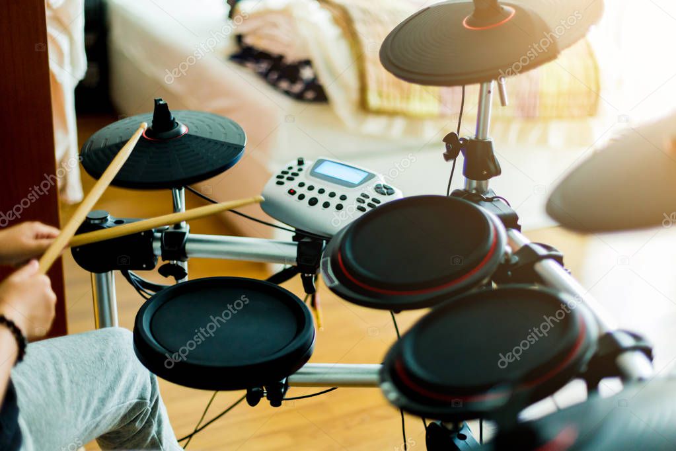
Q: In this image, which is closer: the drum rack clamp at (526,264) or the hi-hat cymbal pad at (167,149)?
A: The drum rack clamp is the nearer one.
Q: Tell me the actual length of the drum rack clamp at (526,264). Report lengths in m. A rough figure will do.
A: 0.1 m, roughly.
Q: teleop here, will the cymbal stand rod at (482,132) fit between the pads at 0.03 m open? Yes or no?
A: Yes
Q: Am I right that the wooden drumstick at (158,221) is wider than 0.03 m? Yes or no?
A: No
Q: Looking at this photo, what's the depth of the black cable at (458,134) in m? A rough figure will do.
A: That's 1.6 m.
